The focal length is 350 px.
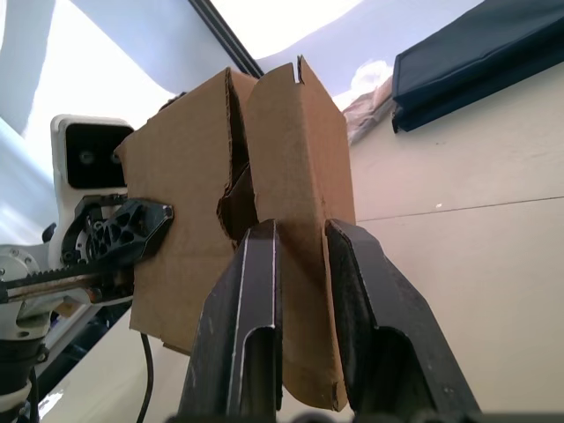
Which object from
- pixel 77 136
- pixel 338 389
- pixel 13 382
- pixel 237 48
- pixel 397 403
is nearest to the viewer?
pixel 397 403

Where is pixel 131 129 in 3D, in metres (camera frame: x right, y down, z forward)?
(-0.094, -0.050, 0.213)

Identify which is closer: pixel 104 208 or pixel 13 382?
pixel 104 208

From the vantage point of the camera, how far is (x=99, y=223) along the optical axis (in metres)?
0.180

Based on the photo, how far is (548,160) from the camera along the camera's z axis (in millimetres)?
277

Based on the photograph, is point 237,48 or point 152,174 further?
point 237,48

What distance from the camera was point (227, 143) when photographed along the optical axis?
117 mm

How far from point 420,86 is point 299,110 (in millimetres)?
414

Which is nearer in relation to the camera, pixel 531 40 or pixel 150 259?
pixel 150 259

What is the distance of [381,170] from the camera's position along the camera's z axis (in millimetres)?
451

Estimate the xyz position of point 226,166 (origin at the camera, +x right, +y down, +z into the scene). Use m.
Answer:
(-0.019, -0.014, 0.117)

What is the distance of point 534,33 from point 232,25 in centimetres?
65.7

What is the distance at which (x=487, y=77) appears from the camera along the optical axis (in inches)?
16.39

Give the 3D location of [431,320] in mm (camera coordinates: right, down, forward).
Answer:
(27, 20, 63)

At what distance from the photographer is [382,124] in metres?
0.559

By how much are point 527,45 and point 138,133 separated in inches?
17.25

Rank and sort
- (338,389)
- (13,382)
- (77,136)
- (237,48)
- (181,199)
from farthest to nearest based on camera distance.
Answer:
(237,48) → (13,382) → (77,136) → (181,199) → (338,389)

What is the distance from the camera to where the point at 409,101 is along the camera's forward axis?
465mm

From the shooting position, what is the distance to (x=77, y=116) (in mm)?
192

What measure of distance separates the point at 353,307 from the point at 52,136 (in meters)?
0.191

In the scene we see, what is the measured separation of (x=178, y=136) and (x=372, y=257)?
3.63 inches

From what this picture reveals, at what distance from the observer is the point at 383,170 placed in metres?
0.446

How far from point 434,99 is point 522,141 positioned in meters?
0.160
